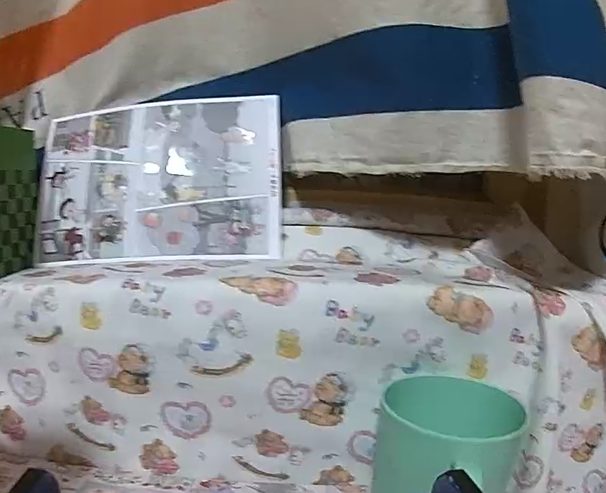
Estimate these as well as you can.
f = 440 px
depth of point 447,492 9.1 cm.
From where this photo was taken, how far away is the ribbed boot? No ribbed boot in view.
